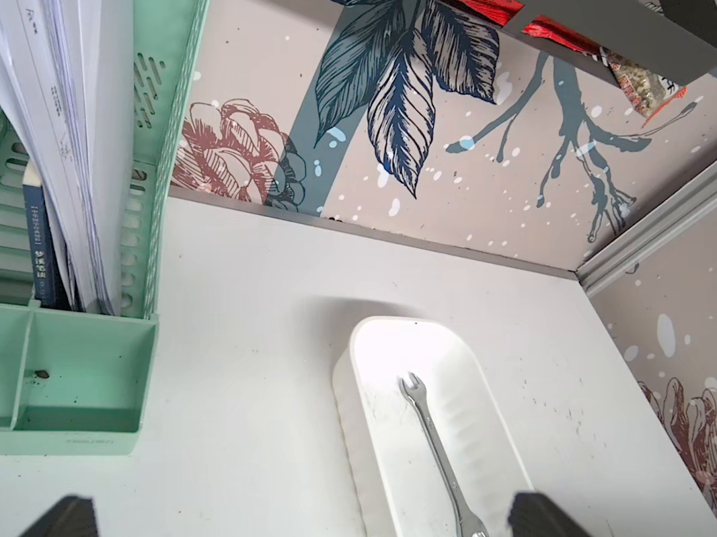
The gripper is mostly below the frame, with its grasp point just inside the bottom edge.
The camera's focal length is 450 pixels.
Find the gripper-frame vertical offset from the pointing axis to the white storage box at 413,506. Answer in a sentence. Go 12.2 inches down.
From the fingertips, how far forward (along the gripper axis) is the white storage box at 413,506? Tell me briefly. Approximately 8.8 inches.
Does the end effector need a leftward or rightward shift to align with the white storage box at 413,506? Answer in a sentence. The answer is right.
